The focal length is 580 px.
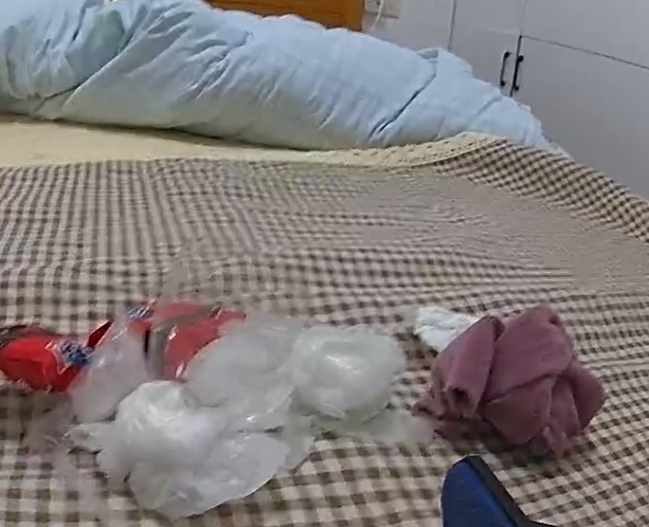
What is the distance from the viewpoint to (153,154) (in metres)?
0.755

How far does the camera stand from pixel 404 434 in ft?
0.986

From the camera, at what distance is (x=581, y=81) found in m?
1.573

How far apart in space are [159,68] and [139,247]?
1.416 ft

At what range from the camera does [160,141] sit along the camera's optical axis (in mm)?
816

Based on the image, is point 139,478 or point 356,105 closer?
point 139,478

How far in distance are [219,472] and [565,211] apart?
0.708 m

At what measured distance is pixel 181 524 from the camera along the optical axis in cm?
21.6

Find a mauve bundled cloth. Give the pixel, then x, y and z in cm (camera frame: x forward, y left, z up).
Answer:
(513, 377), at (30.0, -10.4, -5.9)

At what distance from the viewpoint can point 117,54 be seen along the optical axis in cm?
81.3

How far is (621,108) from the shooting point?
4.719ft

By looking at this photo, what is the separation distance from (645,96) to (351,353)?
4.759ft

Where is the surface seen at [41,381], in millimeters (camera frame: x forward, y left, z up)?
(250, 133, -56)

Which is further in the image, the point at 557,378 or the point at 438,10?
the point at 438,10

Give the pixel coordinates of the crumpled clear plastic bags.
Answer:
(260, 406)

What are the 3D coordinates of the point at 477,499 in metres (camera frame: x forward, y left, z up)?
(0.096, -0.029, -0.041)

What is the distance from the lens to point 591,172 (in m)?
0.817

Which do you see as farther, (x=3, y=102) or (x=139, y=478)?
(x=3, y=102)

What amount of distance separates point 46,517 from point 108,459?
0.121ft
